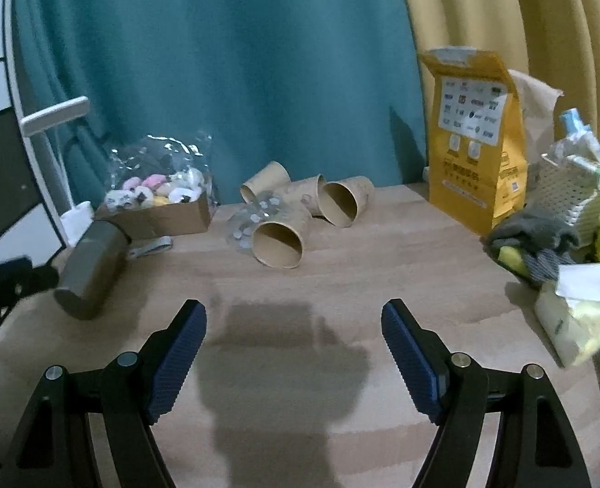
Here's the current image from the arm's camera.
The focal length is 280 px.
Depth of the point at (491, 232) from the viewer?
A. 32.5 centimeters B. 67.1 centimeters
A.
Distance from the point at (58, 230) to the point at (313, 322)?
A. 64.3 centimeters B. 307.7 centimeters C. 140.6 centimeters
A.
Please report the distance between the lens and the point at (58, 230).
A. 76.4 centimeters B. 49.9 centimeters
B.
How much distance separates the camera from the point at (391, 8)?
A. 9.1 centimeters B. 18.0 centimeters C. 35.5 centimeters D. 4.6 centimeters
C.
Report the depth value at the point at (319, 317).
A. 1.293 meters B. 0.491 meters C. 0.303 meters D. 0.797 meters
C.
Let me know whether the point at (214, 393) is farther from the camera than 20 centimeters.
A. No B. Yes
B.
